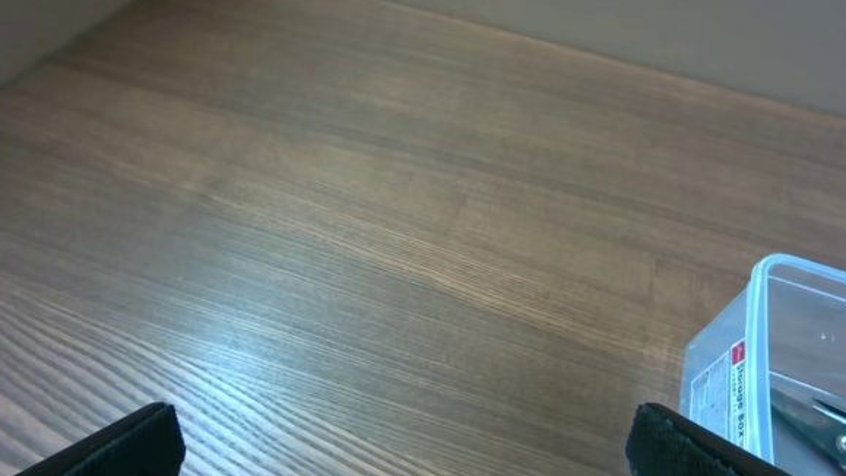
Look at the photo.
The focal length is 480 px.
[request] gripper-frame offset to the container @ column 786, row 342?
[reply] right by 25.5 cm, down by 11.8 cm, forward by 19.0 cm
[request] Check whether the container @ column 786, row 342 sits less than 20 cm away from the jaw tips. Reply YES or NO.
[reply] NO
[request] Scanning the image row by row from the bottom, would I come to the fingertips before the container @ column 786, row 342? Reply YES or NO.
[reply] YES
